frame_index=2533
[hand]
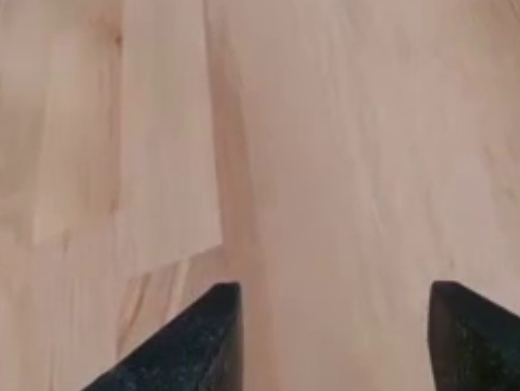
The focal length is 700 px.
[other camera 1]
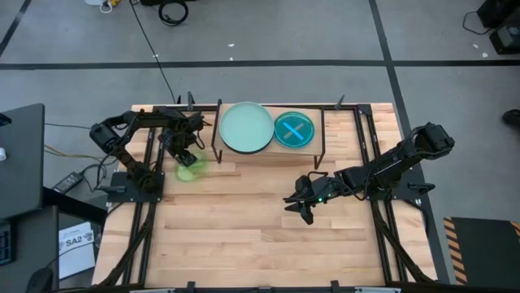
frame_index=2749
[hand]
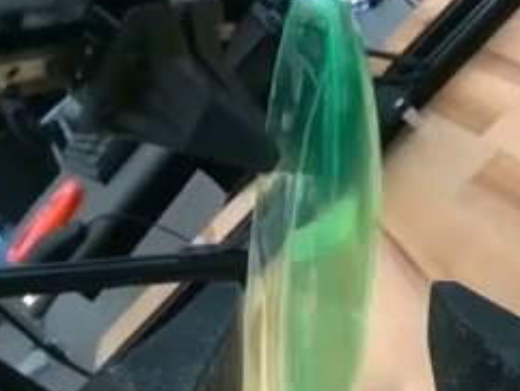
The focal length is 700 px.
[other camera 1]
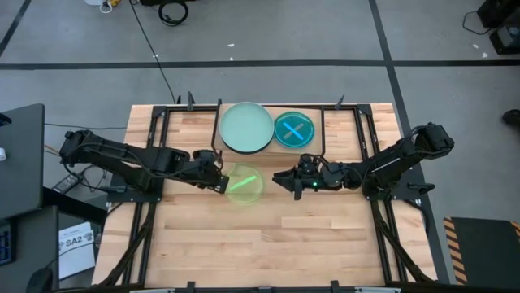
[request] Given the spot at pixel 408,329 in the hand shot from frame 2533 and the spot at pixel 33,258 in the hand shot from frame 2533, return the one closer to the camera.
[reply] the spot at pixel 408,329 in the hand shot from frame 2533
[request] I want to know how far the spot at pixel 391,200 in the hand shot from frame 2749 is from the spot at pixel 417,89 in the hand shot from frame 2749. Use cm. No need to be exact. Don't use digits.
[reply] twelve centimetres
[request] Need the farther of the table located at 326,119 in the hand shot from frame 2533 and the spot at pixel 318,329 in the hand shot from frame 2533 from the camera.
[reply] the table located at 326,119 in the hand shot from frame 2533
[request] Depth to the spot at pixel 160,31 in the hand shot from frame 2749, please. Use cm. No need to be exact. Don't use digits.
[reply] twenty-seven centimetres
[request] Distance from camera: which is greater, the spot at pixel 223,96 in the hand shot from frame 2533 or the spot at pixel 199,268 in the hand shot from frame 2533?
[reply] the spot at pixel 223,96 in the hand shot from frame 2533
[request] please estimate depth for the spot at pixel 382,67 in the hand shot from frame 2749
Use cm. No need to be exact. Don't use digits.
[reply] sixty-three centimetres
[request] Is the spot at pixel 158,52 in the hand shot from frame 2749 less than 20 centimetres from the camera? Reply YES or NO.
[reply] NO
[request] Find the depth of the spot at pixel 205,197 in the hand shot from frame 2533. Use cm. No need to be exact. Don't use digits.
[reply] twenty-seven centimetres
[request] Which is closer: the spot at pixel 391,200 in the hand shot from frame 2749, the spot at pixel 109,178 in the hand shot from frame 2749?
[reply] the spot at pixel 391,200 in the hand shot from frame 2749
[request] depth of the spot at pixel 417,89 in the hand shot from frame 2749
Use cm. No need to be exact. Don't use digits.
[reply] fifty-nine centimetres
